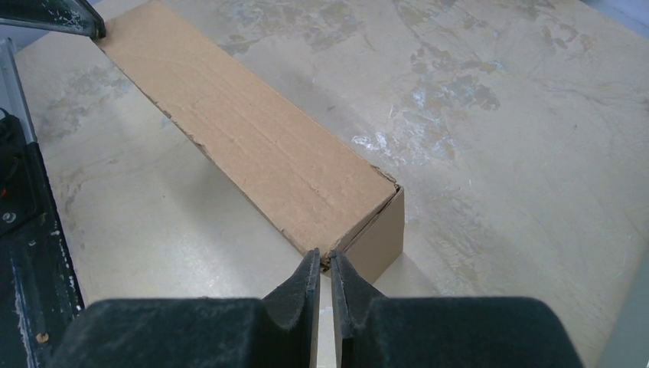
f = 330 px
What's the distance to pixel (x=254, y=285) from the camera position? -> 13.8 in
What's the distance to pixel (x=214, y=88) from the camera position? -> 8.4 in
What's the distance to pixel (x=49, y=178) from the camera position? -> 18.1 in
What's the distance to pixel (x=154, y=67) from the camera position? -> 9.0 in
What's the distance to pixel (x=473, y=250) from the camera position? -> 12.8 in
